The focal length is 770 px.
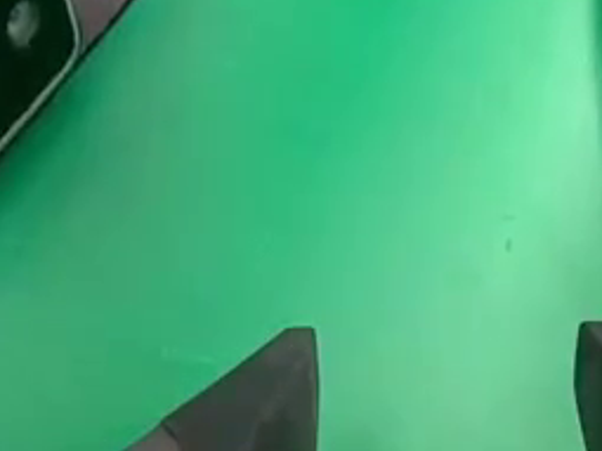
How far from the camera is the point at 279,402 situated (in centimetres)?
7.9

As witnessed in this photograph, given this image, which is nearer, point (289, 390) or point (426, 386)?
point (289, 390)

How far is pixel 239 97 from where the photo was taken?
0.18 metres

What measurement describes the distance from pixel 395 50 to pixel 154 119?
60mm

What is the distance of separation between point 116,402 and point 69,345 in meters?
0.01

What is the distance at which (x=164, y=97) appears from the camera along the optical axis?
17.4 cm

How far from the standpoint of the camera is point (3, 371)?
5.94 inches

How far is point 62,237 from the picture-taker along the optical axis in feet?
0.53

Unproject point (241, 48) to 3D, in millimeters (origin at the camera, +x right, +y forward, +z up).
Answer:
(-13, 181, 41)

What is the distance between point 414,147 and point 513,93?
3.1 centimetres

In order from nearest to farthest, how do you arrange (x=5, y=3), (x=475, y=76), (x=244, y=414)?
(x=244, y=414) < (x=5, y=3) < (x=475, y=76)

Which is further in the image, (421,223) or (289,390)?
(421,223)

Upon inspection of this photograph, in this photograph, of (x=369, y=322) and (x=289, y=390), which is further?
(x=369, y=322)

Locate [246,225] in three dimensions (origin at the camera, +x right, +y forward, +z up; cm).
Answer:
(-1.1, 16.7, 0.0)

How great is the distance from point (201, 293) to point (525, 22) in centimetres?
10.8

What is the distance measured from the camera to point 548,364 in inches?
6.50

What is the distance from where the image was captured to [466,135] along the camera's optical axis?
0.18m

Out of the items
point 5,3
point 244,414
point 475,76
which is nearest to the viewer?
point 244,414

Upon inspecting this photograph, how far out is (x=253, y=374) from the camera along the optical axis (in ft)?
0.28

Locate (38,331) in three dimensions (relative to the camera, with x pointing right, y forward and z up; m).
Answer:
(-0.051, 0.154, -0.021)

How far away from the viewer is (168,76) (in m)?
0.18

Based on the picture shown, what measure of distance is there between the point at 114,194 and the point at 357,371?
0.208ft
